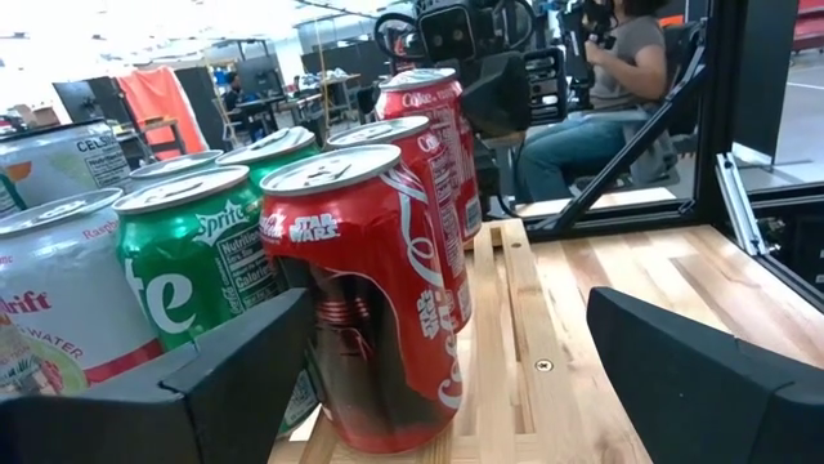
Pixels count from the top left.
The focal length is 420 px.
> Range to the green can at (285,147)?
It's 213 mm away.
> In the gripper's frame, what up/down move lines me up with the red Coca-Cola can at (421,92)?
Move the gripper 51 mm up.
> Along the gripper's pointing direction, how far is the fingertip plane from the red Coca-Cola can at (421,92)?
I'd say 180 mm.
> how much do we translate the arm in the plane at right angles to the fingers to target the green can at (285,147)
77 mm to the left and 25 mm up.
